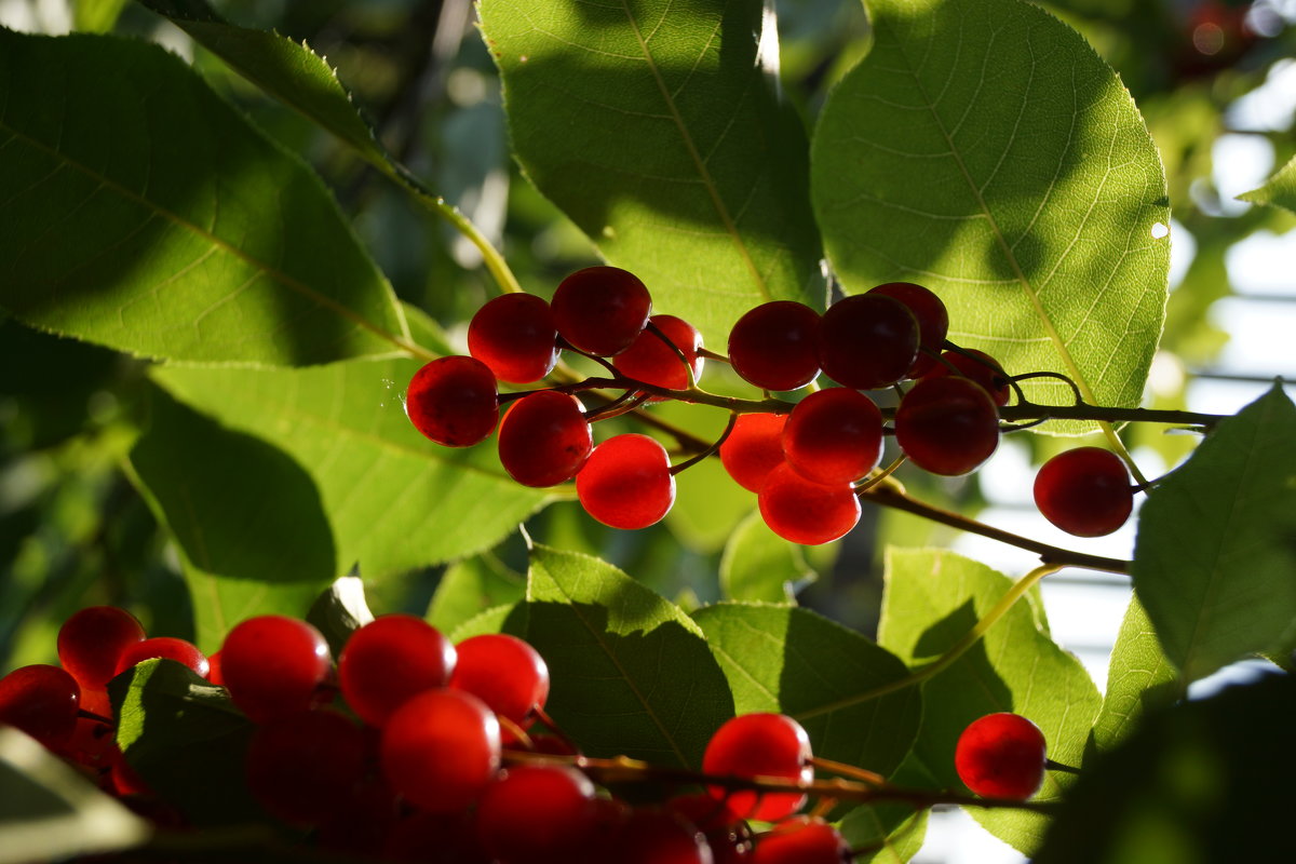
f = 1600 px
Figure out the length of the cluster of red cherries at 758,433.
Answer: 6.1 cm
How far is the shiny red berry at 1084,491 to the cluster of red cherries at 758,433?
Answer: 2.9 cm
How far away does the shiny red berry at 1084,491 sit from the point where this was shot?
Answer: 13.8 cm
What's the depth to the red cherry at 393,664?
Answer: 11.4 cm
